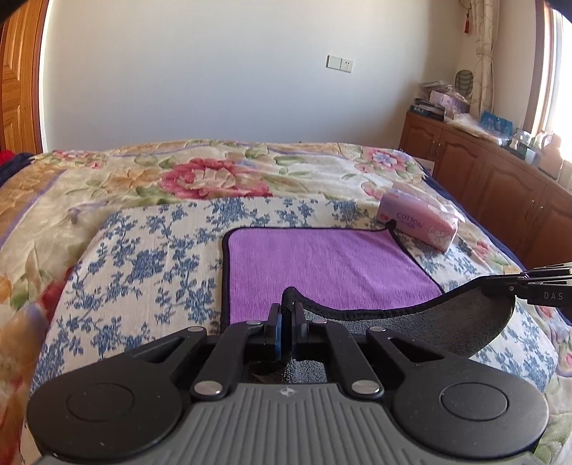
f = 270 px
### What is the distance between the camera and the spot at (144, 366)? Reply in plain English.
The spot at (144, 366) has a depth from the camera of 6 cm.

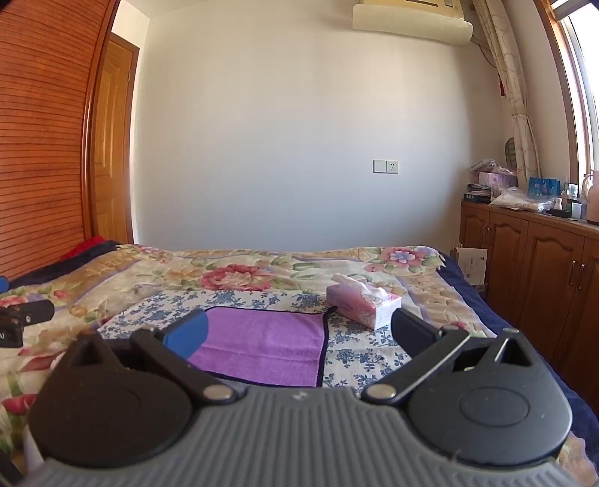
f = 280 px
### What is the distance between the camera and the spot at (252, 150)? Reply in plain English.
The spot at (252, 150) has a depth from the camera of 179 cm.

